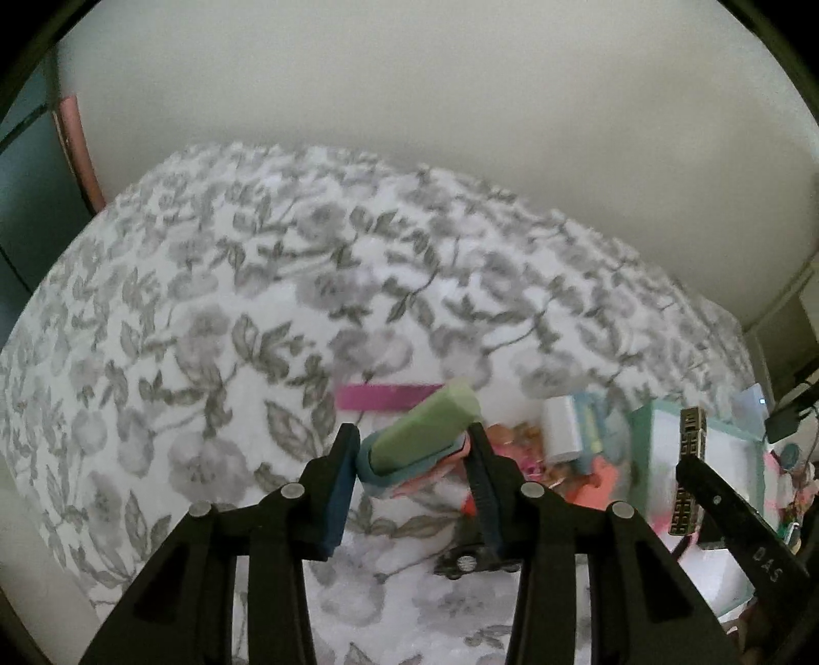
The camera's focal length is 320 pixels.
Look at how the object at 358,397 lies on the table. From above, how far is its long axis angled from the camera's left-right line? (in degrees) ~3°
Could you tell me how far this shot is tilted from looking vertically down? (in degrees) ~34°
